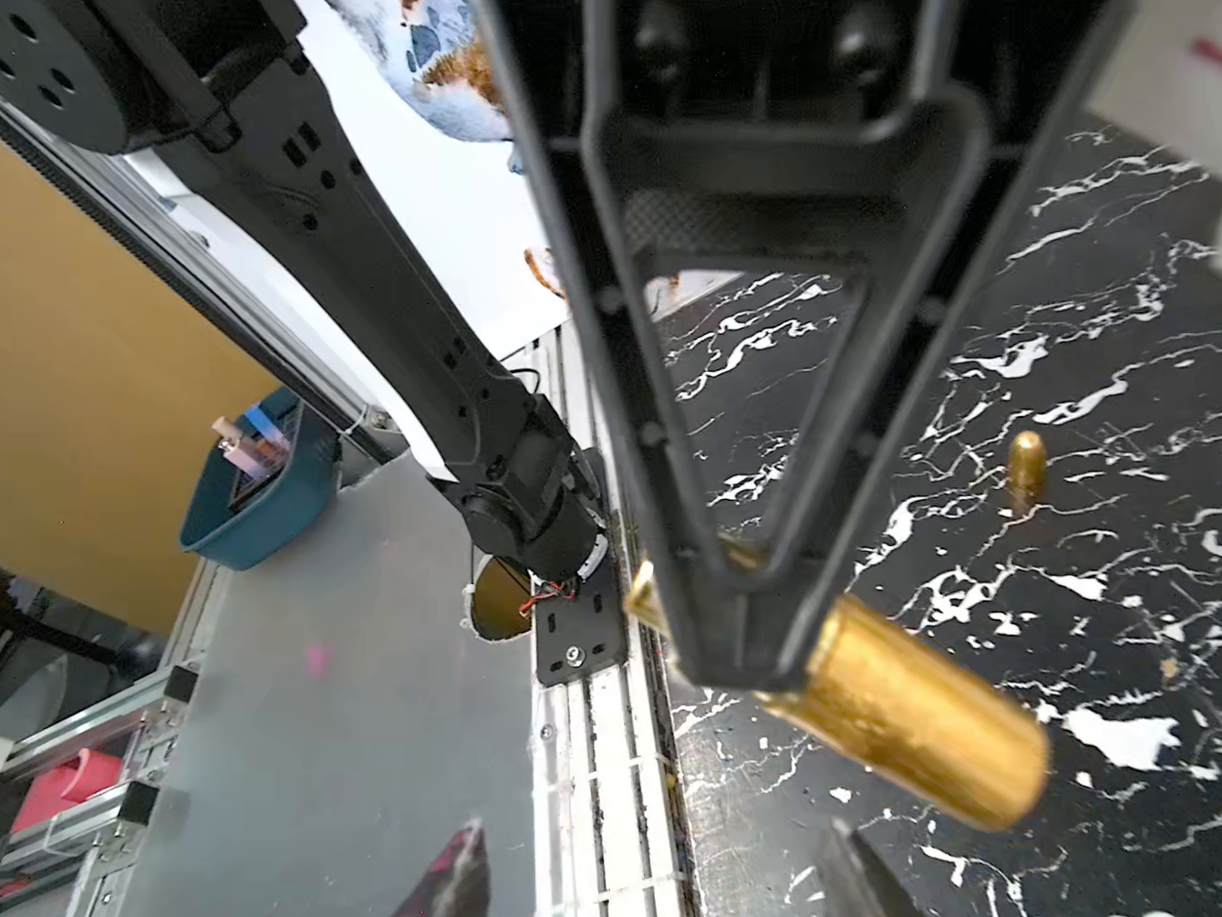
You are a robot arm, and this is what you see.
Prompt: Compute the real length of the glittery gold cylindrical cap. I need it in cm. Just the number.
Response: 3.4

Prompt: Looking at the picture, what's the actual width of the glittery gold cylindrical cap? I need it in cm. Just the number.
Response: 1.7

